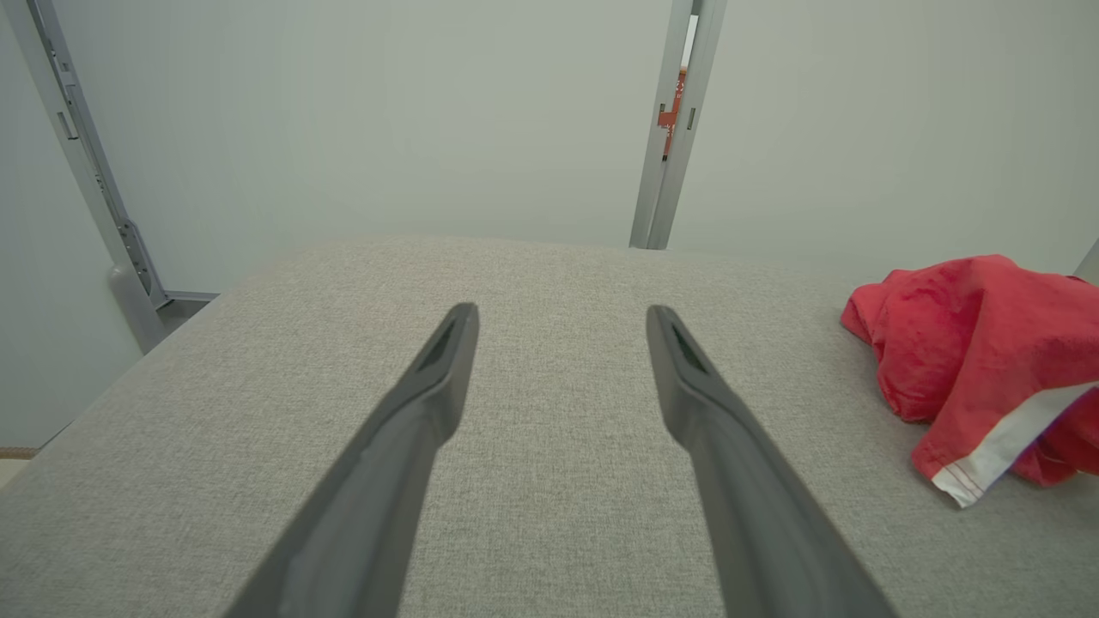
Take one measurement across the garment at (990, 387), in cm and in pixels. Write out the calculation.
Actual size ≈ 12.5 cm
Endpoints: (959, 259), (1010, 468)
Size in pixels = sqrt((1010 - 959)^2 + (468 - 259)^2) = 215 px
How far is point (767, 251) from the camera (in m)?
0.820
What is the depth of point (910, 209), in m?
0.789
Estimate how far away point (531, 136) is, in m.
0.718
